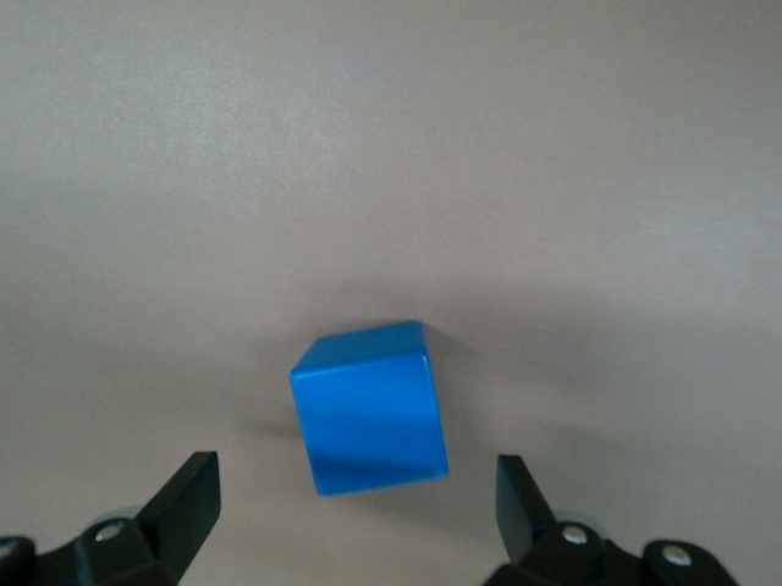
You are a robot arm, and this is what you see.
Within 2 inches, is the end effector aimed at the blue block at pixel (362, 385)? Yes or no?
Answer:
Yes
